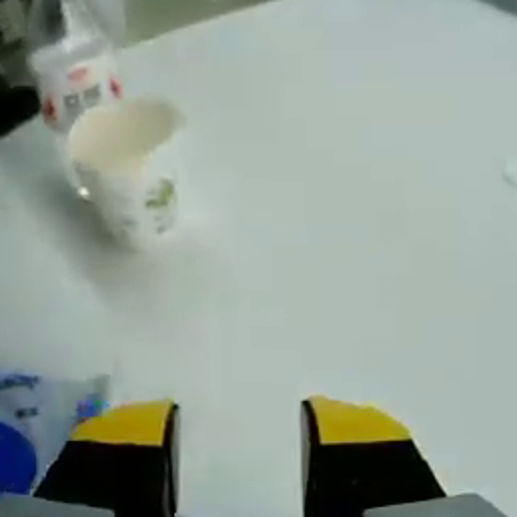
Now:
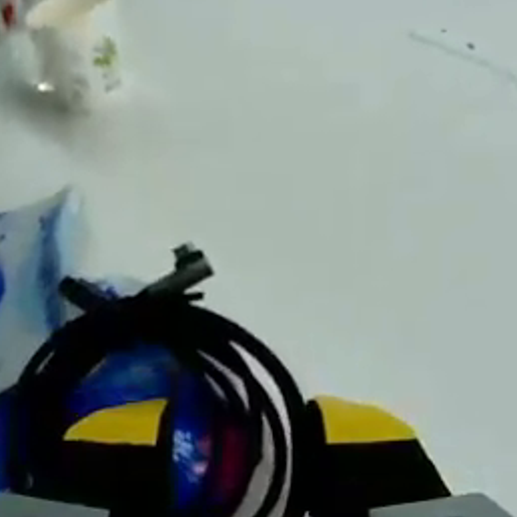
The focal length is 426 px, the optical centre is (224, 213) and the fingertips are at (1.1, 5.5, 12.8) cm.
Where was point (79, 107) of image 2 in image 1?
[125, 243]
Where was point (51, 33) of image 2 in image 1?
[95, 175]
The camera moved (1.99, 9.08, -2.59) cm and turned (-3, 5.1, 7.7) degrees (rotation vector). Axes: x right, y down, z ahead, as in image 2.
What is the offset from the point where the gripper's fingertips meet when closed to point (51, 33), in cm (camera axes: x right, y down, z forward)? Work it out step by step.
Same point in image 1: (95, 175)
Lens distortion: too large to triangulate
Depth by eye ≈ 23.5 cm
Right of the camera ≈ -10.9 cm
Down from the camera ≈ -11.4 cm
Offset = (right, down, depth) - fingertips = (-10.9, -11.4, 23.5) - (1.1, 5.5, 12.8) = (-12.0, -16.9, 10.7) cm
Between the fingers? no
